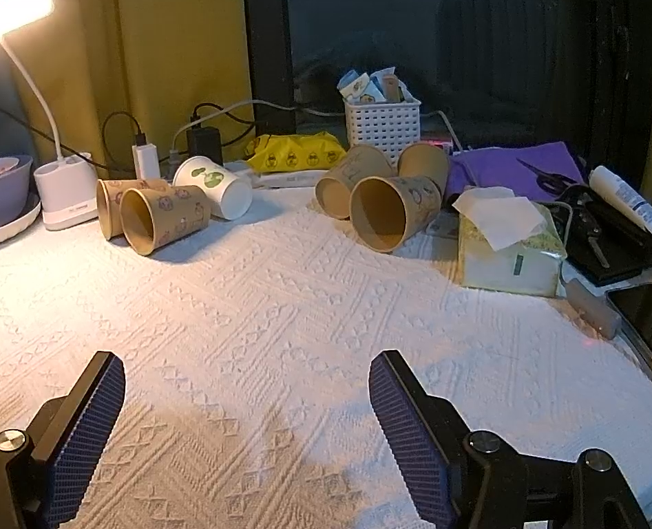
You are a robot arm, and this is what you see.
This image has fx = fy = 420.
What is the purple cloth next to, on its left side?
Brown paper cups
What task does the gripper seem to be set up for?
Probably picking up or sorting paper cups
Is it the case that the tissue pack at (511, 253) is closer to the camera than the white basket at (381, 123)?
yes
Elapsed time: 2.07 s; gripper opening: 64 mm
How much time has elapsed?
The elapsed time is 2.07 s.
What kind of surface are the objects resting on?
A table with a white textured cloth
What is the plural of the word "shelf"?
The plural of "shelf" is "shelves".
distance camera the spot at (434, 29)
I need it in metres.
Maybe 0.701 m.
